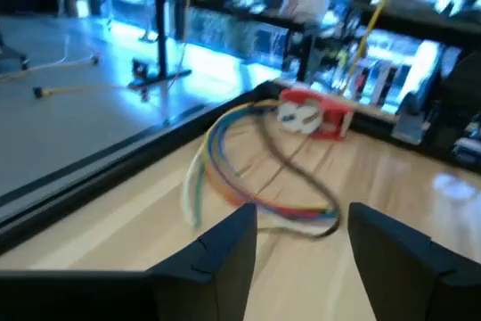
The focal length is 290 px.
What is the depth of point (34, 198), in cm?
27.9
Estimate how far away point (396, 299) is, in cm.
7.0
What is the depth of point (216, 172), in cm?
37.7
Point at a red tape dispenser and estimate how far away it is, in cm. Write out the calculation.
Pixel: (314, 115)
Edge pixels: (280, 104), (348, 126)
Size in the image = √((348 - 280)² + (126 - 104)²) = 71 px
Actual size ≈ 12.6 cm
Depth = focal length · actual size / size in the image = 290 · 12.6 / 71 = 51.5 cm
